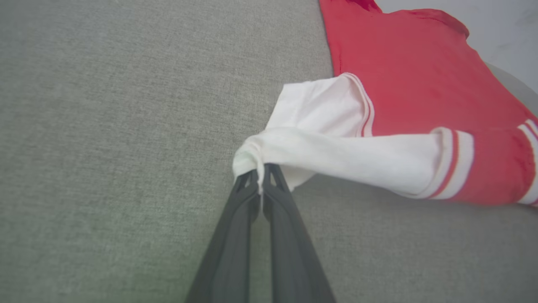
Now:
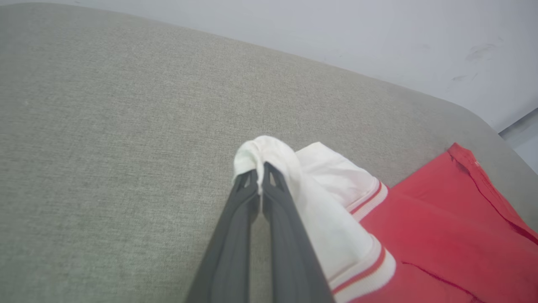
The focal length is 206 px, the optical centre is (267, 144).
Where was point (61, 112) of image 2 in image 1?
[152, 12]
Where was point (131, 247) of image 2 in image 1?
[238, 120]
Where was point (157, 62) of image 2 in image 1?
out of view
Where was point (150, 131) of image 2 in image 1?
[236, 36]
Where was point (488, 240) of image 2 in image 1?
out of view
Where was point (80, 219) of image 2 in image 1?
[189, 93]
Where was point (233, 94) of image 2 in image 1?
[303, 18]
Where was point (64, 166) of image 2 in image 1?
[165, 52]
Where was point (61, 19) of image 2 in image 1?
out of view
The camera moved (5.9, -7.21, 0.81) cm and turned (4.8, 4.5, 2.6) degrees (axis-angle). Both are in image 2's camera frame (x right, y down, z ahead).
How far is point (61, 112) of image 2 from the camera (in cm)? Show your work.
Match in image 1: (152, 12)
Lens distortion: too large to triangulate
Depth by eye ~ 17.6 cm
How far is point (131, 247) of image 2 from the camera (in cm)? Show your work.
Match in image 1: (238, 120)
Lens distortion: small
Without the rotation = (238, 120) rotated by (-4.8, -4.5, -2.6) degrees = (221, 139)
Disparity in y = 139 - 247 = -108 px
Pixels from centre = 139 - 144 = -5 px
Depth = (focal length * move down - pixels from centre * move ahead) / disparity = (206 * (-7.21) - (-5) * 0.81) / (-108) = (-1485.26 - (-4.05)) / (-108) = -1481.21 / (-108) = 13.7 cm
